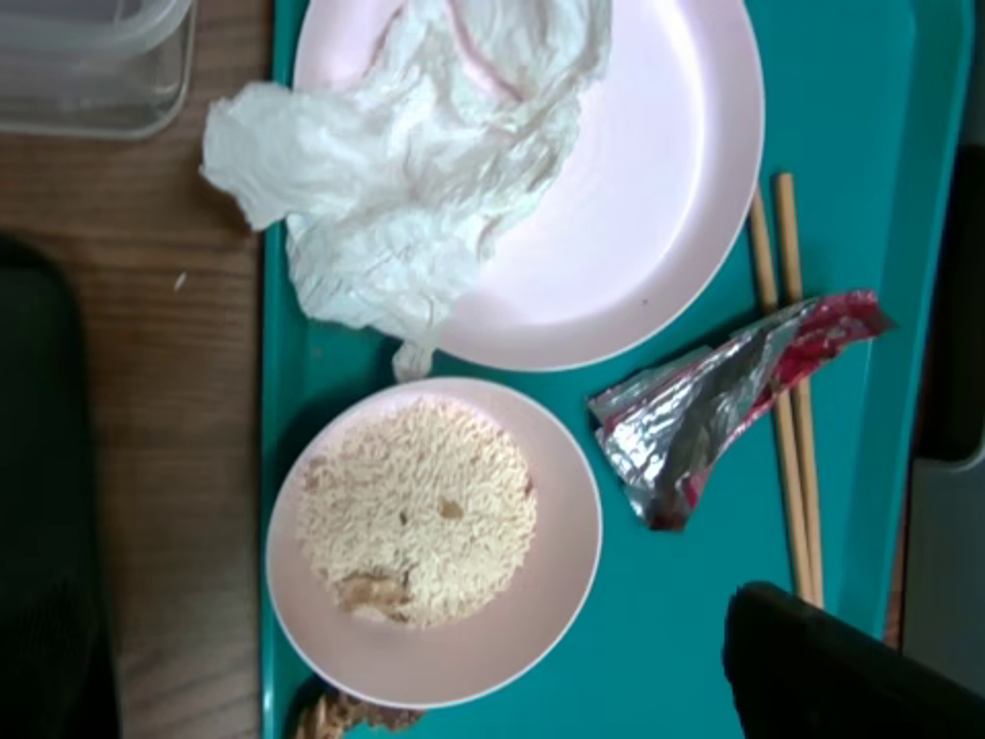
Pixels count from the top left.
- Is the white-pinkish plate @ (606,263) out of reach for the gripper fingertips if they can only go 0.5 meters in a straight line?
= No
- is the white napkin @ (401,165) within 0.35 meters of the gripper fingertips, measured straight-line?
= Yes
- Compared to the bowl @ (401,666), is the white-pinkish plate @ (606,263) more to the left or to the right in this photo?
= right
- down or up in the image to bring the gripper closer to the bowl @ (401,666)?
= down
